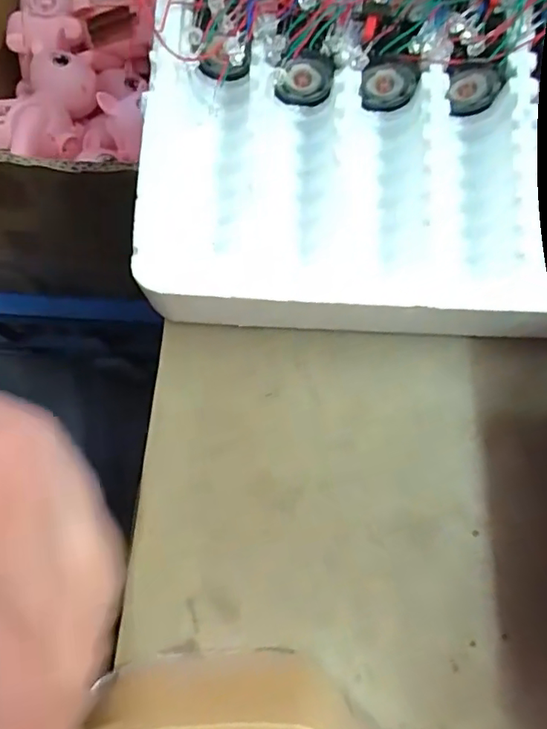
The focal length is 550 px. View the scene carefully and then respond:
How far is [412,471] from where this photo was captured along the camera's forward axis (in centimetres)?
21.3

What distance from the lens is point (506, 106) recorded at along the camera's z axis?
0.21m

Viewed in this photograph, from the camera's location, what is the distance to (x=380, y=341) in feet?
0.72

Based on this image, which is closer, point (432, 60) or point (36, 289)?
point (432, 60)

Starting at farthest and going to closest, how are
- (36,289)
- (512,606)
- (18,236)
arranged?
(36,289)
(18,236)
(512,606)

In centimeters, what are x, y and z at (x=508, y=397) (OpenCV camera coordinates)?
(9.4, 1.3, 22.0)

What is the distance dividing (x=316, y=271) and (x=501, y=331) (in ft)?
0.24

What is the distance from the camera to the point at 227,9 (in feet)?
0.66

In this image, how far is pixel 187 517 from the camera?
211 mm

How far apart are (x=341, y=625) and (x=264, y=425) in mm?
79

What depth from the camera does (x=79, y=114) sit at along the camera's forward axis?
0.58 meters

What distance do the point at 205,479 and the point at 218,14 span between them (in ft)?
0.57

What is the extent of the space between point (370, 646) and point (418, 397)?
0.311 ft

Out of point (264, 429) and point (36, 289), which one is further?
point (36, 289)

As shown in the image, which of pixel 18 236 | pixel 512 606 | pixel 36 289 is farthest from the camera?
pixel 36 289

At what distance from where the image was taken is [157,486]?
8.37 inches

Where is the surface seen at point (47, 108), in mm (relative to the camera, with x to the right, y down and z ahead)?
(-234, -265, 568)

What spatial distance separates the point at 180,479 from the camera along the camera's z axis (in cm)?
21.2

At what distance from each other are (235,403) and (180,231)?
0.226 ft

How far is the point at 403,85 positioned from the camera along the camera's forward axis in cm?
22.0

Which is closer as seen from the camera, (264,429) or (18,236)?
(264,429)

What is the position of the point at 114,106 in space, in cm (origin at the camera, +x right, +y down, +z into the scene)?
(-14.8, -24.0, 51.0)

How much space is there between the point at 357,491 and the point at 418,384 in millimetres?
49
